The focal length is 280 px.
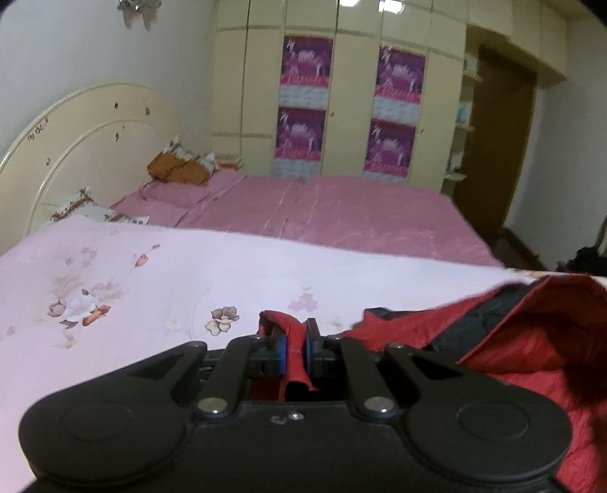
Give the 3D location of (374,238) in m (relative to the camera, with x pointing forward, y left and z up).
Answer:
(1.089, -0.304, 0.072)

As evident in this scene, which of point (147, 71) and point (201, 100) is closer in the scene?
point (147, 71)

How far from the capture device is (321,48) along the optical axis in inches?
68.71

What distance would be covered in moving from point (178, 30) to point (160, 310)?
188.6 centimetres

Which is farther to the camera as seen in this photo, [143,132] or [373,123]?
[373,123]

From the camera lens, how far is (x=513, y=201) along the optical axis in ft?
8.27

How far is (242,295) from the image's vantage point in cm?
39.2

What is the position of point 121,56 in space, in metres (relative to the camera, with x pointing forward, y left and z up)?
(0.936, 0.884, 1.006)

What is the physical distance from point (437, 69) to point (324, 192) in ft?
4.92

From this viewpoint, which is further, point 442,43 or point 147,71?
point 442,43

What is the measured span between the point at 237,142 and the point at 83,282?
2.12 m

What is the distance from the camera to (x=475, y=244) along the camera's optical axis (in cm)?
115.4

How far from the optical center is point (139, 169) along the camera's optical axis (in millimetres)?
1327

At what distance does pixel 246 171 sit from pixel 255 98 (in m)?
0.65

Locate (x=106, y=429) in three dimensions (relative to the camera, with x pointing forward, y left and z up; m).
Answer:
(0.044, 0.044, -0.039)

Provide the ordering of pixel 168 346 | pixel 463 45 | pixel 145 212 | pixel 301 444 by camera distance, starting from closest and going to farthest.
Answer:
pixel 301 444, pixel 168 346, pixel 145 212, pixel 463 45

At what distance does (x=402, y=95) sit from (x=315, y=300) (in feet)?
7.01

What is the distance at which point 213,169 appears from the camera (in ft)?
5.63

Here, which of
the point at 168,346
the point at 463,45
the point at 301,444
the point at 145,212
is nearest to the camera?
the point at 301,444

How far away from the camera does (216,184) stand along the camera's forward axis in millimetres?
1613

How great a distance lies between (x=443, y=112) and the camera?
1.87 meters

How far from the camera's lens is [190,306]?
1.171 ft

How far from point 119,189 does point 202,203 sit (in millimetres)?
448
